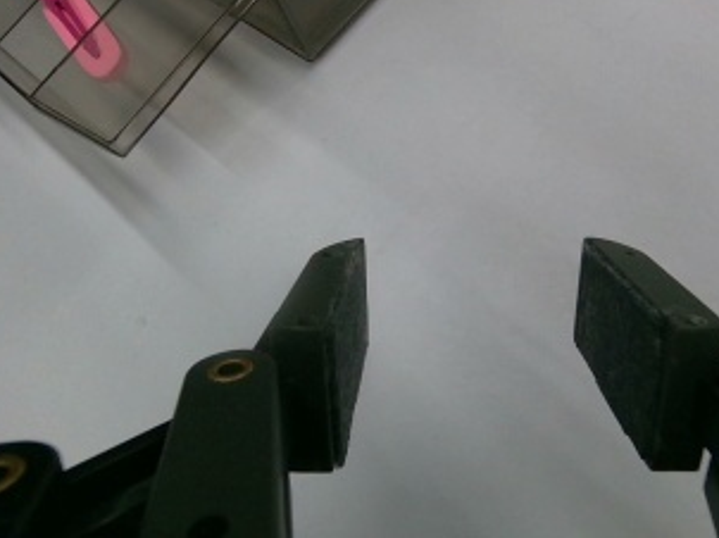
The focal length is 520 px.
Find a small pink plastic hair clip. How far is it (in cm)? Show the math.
Location: (74, 20)
Opposite edges: (52, 29), (86, 3)
Size in pixels = √((86 - 52)² + (29 - 3)²) = 43 px
Real size ≈ 1.4 cm
Depth = focal length × real size / size in pixels = 520 × 1.4 / 43 = 16.9 cm
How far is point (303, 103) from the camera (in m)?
0.19
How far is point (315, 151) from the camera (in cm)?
18.5
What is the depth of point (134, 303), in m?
0.17
